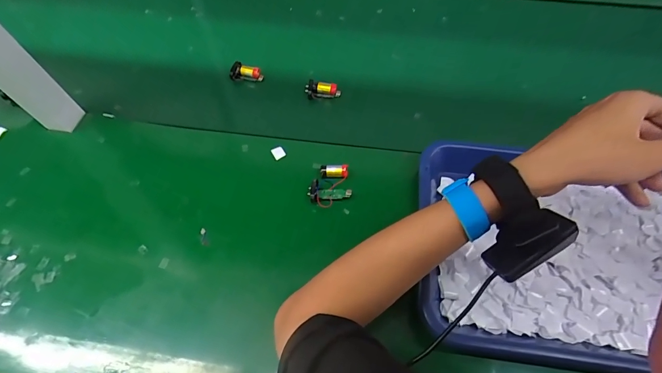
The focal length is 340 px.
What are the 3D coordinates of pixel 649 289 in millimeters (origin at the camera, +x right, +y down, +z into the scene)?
(336, 109, 357)

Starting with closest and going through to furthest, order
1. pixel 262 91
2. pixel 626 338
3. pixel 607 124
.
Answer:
pixel 607 124 → pixel 626 338 → pixel 262 91

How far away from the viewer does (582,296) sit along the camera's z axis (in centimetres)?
36.1

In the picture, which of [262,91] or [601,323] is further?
[262,91]

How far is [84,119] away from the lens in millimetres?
508

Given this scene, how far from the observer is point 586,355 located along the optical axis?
315 millimetres

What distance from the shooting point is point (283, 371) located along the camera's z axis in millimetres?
260

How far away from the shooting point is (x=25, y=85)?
0.42 m

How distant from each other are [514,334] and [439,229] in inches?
6.51

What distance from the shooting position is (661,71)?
0.61 meters

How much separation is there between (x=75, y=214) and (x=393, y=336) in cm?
41.8

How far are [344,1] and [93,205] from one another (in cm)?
63.7

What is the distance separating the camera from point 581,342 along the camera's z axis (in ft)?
1.12

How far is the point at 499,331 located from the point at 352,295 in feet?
0.57

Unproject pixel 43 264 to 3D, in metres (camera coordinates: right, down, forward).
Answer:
(-0.333, 0.091, 0.392)

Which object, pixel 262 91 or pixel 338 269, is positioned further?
pixel 262 91

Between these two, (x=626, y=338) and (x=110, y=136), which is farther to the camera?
(x=110, y=136)

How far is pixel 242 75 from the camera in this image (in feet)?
1.82

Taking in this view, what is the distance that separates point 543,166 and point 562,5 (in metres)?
0.62

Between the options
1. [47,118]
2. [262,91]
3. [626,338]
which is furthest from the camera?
[262,91]

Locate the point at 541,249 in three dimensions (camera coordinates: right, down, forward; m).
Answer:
(0.165, 0.049, 0.266)

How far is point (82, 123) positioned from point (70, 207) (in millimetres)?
144

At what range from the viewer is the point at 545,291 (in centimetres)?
35.8
